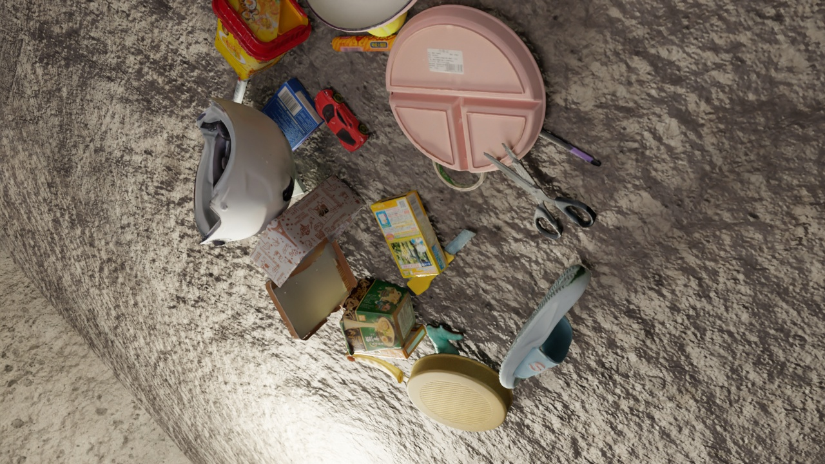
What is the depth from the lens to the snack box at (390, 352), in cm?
114.1
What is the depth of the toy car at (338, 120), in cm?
92.8
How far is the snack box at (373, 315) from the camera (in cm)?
109.1
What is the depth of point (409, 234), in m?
0.95
